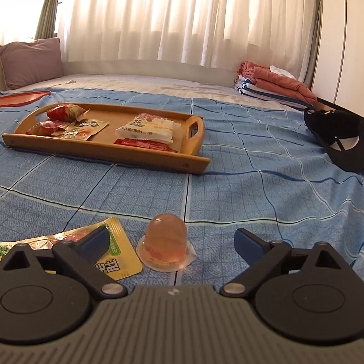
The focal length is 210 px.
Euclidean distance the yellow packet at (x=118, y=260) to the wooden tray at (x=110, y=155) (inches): 6.9
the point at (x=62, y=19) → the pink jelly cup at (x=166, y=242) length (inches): 83.1
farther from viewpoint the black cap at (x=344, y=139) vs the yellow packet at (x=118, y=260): black cap
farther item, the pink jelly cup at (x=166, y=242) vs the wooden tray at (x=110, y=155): wooden tray
